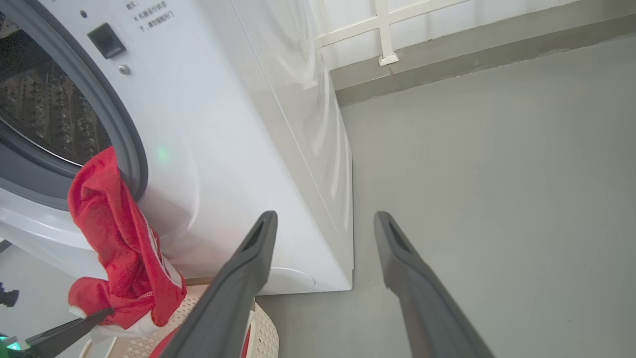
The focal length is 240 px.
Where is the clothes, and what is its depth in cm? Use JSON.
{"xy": [119, 238], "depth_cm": 30.5}
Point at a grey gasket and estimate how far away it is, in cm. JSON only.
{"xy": [119, 149], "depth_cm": 25.7}
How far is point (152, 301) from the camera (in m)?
0.301
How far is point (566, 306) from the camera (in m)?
0.329
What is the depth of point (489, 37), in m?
0.850
